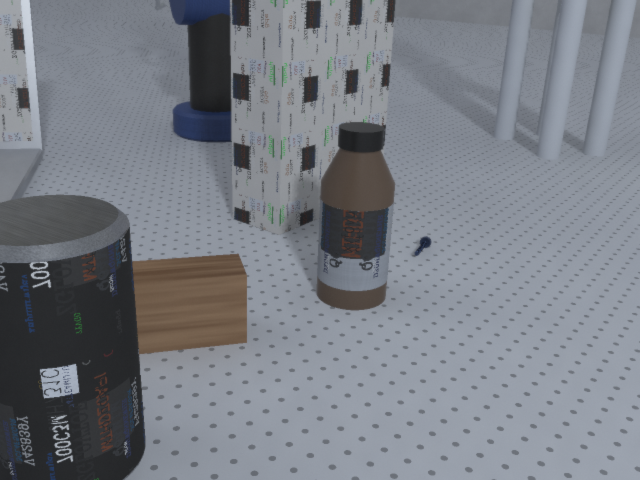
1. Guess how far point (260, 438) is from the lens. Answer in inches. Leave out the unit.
13.3
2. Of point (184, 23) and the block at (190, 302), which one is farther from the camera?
point (184, 23)
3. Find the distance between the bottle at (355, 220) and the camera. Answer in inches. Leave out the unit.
17.3
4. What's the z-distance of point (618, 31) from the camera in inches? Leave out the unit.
32.4
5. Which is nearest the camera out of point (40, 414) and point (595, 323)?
point (40, 414)
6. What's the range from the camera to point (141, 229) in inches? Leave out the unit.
23.1
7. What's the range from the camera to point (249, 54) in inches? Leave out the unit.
21.6
